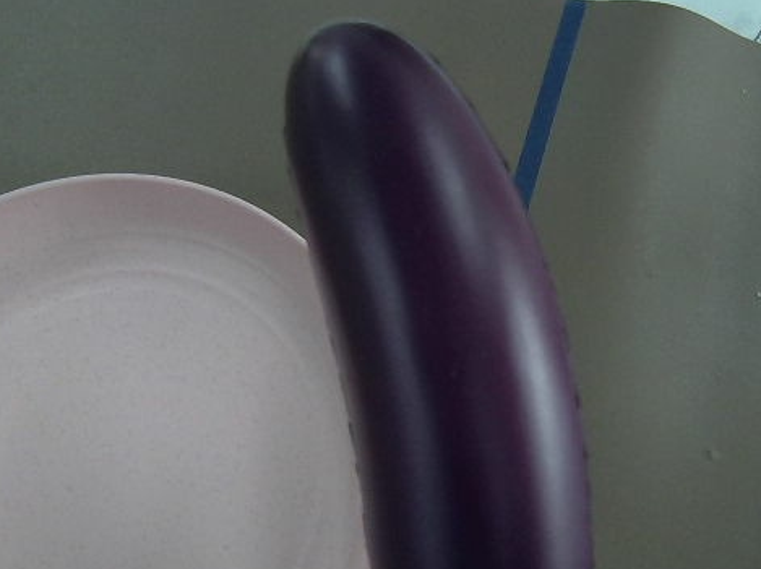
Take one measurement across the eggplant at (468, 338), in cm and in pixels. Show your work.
Actual size ≈ 2.9 cm
Edges: (339, 364), (561, 320)
Size in pixels = √((561 - 339)² + (364 - 320)²) = 226 px
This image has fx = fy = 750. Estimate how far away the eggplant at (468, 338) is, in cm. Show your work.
Depth = focal length × actual size / size in pixels = 750 × 2.9 / 226 = 9.6 cm
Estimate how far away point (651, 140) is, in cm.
33.7
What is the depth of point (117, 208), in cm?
30.6
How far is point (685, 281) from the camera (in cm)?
31.4
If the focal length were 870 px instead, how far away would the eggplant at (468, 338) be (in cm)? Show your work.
Depth = focal length × actual size / size in pixels = 870 × 2.9 / 226 = 11.2 cm
